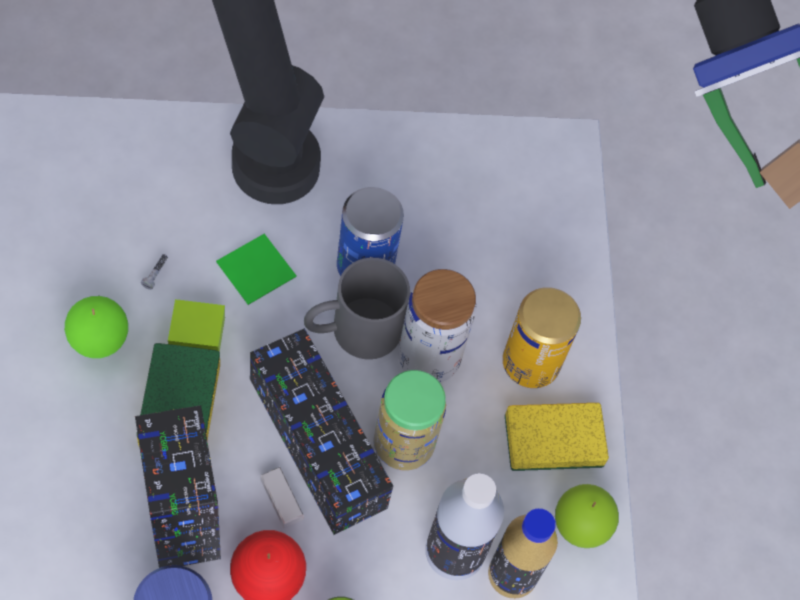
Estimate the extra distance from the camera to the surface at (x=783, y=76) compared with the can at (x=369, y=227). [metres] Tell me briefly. Around 1.10 m deeper.
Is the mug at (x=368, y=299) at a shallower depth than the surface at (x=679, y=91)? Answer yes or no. yes
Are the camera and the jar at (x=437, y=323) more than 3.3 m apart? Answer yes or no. no
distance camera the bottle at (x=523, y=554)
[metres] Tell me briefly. Looks like 1.44 m.
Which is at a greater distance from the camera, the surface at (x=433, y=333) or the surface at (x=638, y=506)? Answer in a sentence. That would be the surface at (x=638, y=506).
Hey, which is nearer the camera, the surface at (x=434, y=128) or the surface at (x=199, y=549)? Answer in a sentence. It looks like the surface at (x=199, y=549) is nearer.
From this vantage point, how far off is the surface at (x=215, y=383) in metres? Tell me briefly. 1.60 m or so.
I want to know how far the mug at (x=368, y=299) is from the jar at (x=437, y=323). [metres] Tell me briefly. roughly 0.18 m
